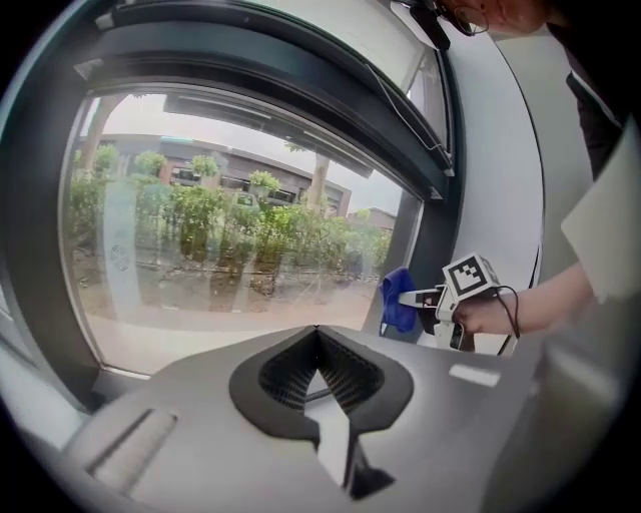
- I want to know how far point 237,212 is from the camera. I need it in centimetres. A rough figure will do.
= 25
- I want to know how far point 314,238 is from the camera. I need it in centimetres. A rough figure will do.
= 35
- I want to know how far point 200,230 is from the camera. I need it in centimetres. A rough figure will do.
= 23
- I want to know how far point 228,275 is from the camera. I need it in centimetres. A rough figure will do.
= 28
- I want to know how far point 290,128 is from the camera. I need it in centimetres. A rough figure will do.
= 23
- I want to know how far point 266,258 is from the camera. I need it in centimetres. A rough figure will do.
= 31
